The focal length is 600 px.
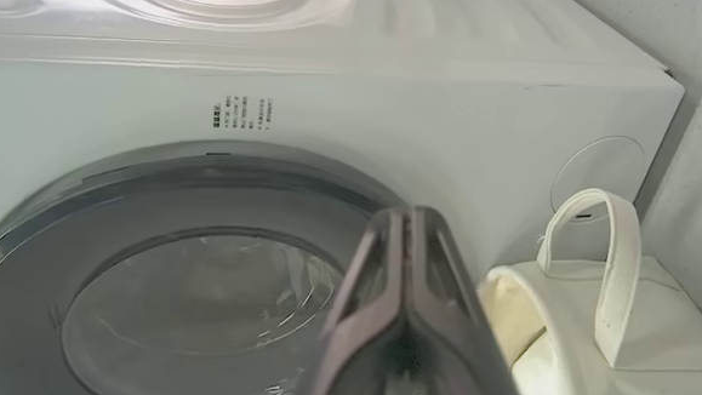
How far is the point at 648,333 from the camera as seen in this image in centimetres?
49.9

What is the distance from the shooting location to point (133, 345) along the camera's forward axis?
2.258 feet

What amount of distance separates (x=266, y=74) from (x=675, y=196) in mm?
464

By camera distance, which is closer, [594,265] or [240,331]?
[594,265]

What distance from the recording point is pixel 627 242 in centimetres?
43.7

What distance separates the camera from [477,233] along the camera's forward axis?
62.8 cm

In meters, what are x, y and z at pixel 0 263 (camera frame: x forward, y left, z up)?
(0.488, 0.270, -0.050)

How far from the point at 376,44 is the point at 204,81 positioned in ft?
0.534

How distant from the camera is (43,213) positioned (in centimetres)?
47.5

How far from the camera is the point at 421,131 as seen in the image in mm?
533

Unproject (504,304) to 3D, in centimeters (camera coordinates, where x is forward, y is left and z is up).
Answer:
(62.3, -16.0, -11.2)

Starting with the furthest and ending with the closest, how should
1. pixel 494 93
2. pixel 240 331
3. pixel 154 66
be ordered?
pixel 240 331, pixel 494 93, pixel 154 66

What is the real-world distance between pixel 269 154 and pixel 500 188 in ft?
0.789

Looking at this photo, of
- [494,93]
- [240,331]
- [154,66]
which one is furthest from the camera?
[240,331]

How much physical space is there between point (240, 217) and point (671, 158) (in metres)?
0.461

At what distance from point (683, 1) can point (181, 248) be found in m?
0.590

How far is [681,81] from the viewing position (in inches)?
23.95

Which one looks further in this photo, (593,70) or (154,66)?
(593,70)

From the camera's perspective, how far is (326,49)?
1.686ft

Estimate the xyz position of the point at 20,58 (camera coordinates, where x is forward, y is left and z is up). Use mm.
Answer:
(432, 233, 98)

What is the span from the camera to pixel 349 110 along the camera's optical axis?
1.654 ft

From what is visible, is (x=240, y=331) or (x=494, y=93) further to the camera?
(x=240, y=331)

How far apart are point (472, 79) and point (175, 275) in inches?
14.54
